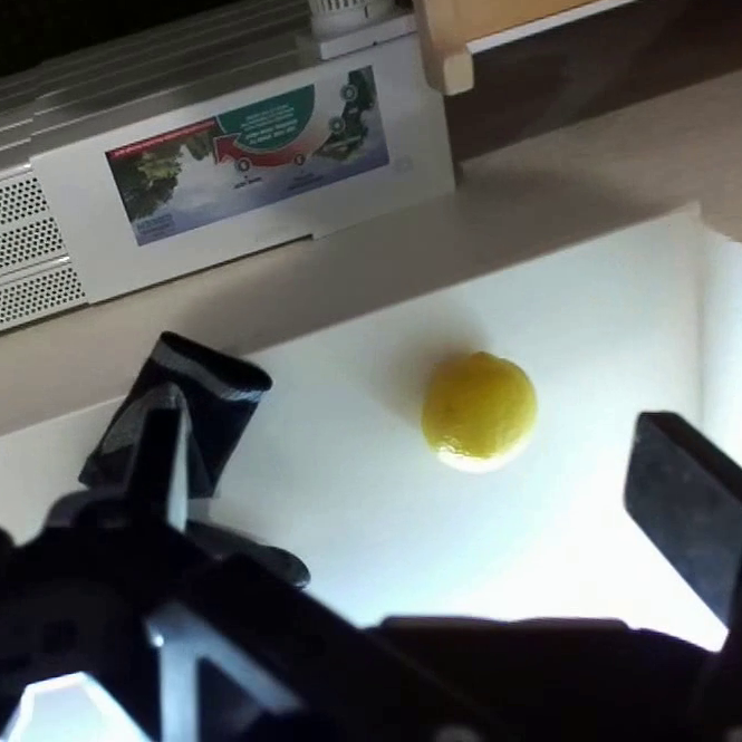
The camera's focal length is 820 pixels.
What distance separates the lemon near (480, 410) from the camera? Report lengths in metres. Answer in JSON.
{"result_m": 0.469}
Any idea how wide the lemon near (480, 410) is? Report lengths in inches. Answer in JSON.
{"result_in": 2.6}
